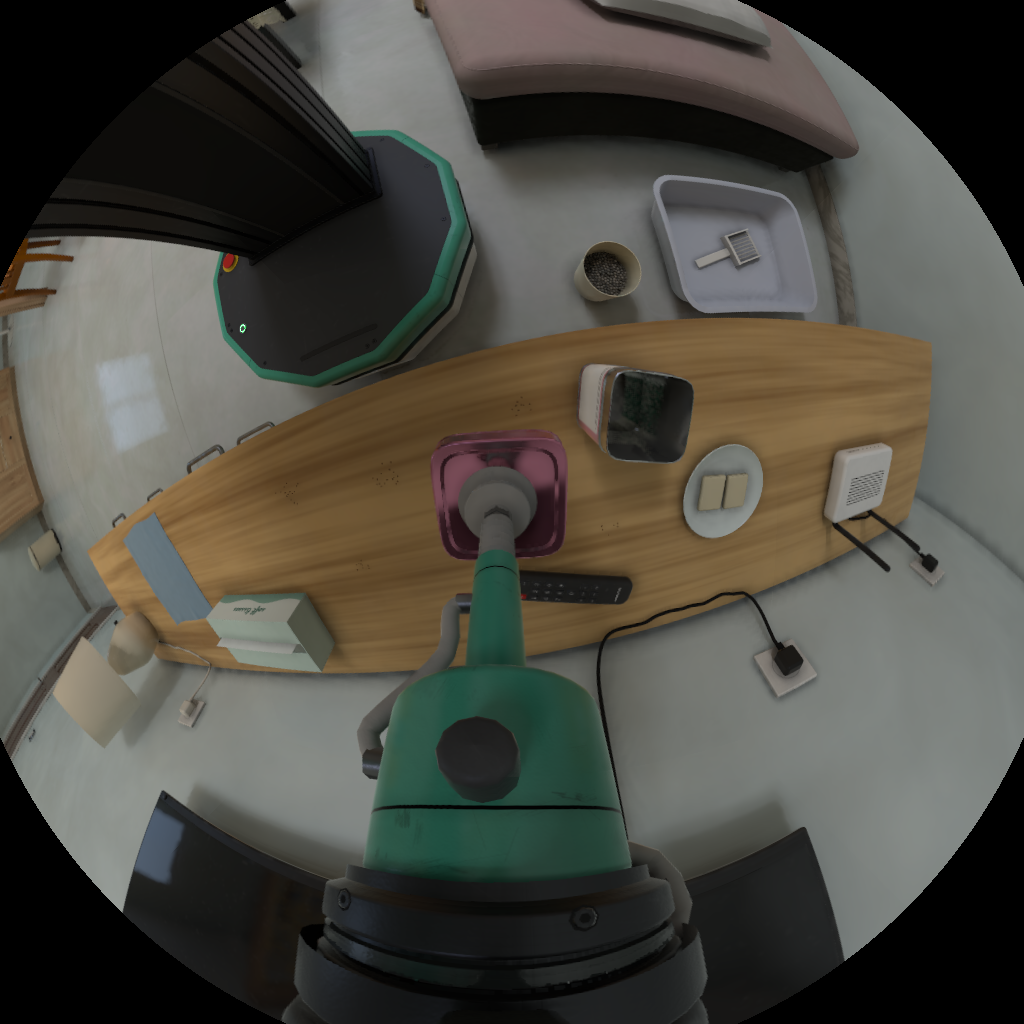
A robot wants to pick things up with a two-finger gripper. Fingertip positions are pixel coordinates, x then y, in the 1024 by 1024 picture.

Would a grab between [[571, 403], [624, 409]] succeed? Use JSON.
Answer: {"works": true}

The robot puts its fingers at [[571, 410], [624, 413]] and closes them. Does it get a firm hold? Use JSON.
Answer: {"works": true}

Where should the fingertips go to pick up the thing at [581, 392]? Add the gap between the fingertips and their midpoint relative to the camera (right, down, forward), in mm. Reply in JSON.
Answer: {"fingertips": [[575, 386], [620, 421]], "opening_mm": 51, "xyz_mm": [73, -91, 268]}

